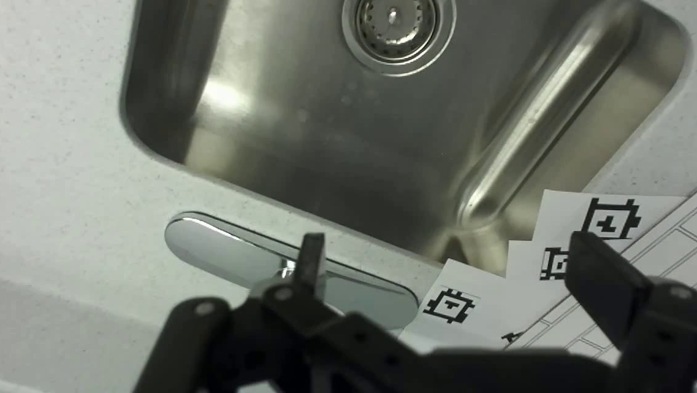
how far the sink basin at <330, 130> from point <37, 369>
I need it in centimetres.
around 37.2 cm

